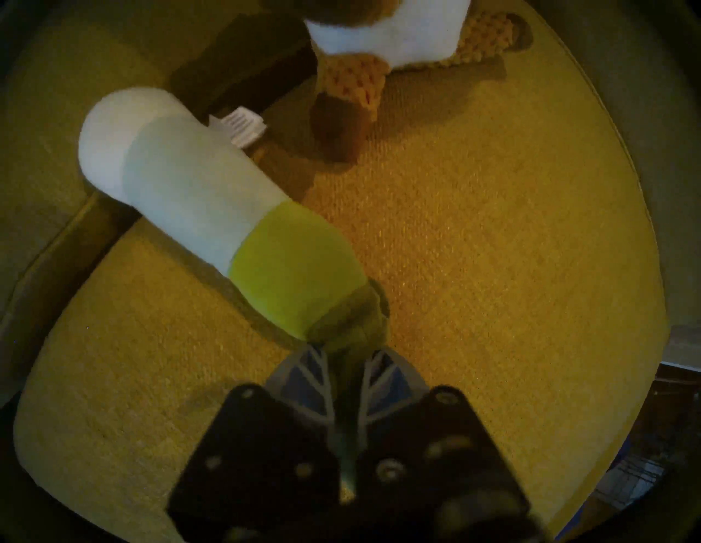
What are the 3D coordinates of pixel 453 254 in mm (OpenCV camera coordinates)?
(62, -8, 151)

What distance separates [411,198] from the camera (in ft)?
0.466

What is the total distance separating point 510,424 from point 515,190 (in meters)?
0.164

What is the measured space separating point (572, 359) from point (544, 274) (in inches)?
3.35

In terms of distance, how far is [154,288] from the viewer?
0.121 meters

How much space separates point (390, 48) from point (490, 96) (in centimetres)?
8.7

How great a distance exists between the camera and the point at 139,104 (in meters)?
0.095

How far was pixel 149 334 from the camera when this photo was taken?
0.389 feet

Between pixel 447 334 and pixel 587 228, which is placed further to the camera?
pixel 587 228

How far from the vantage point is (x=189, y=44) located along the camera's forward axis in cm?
12.2

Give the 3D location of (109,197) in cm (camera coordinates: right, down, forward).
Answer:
(-13.7, -4.1, 13.3)

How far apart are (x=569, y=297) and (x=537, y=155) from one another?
110 millimetres

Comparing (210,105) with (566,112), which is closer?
(210,105)

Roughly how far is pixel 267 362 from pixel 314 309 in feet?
0.165

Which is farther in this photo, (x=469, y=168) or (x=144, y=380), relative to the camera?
(x=469, y=168)

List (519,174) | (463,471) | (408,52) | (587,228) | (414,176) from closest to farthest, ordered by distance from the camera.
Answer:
(463,471) → (408,52) → (414,176) → (519,174) → (587,228)

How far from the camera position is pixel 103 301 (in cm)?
12.0

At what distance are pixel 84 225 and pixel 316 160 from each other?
5.54 inches

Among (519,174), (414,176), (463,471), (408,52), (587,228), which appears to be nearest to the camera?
(463,471)

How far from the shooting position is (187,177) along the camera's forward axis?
9.2cm

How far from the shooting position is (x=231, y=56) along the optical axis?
136 millimetres

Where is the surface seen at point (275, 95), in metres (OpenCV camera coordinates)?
(-0.046, -0.114, 0.164)

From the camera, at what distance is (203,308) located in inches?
4.83
